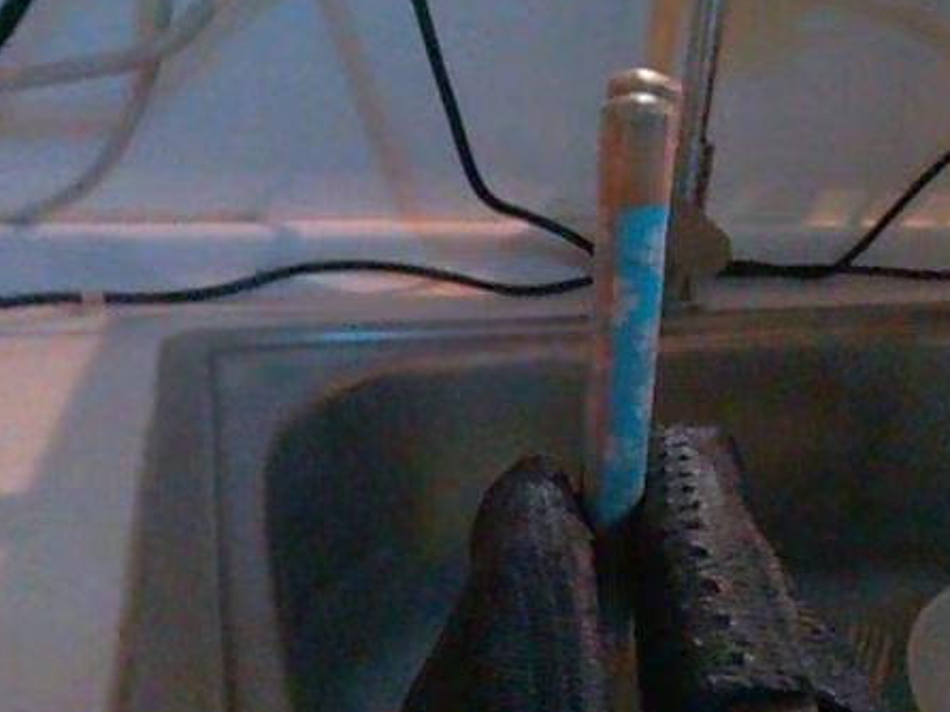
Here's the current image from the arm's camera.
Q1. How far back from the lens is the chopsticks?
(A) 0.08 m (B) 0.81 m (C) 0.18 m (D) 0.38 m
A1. (A)

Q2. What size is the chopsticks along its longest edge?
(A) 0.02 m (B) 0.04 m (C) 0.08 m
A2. (B)

